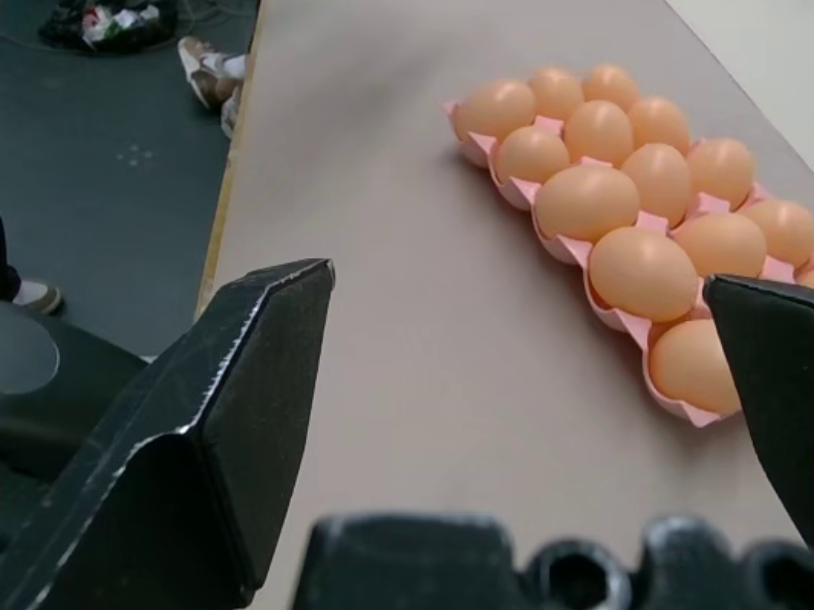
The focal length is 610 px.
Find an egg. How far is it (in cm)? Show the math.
Position in the image: (589, 201)
Endpoints: (534, 203), (638, 203)
Span in the image = 638 − 534 = 104 px
True span ≈ 4.8 cm
Depth = focal length × true span ÷ span in the image = 610 × 4.8 ÷ 104 = 28.2 cm
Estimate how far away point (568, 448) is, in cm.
23.4
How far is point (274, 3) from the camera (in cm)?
47.9
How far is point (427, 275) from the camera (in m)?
0.29
